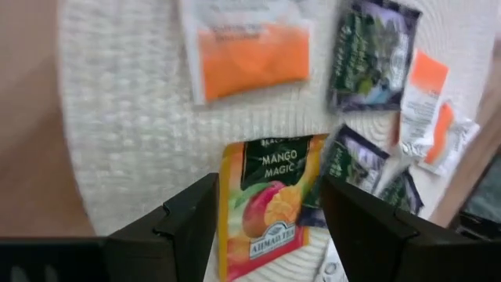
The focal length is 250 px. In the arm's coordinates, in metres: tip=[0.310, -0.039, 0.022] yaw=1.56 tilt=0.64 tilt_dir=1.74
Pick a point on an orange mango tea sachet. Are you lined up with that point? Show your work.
Orange mango tea sachet: at (266, 205)
Going straight down, the gripper lands at: (250, 174)
Gap right in the image: about 0.011 m
Gap up in the image: about -0.021 m
Image right, in the arm's axes = (cos(yaw), sin(yaw)) = (cos(1.56), sin(1.56)) = (0.011, 1.000)
Image up, in the arm's axes = (-sin(yaw), cos(yaw)) = (-1.000, 0.011)
Move = gap right * image right + gap up * image up = 0.011 * (0.011, 1.000) + (-0.021) * (-1.000, 0.011) = (0.021, 0.011) m
Target = tip + move = (0.310, -0.039) + (0.021, 0.011) = (0.331, -0.028) m
Distance to move = sqrt(0.021^2 + 0.011^2) = 0.024 m
Lined up (within 0.02 m)? 0.024 >= 0.02, so no
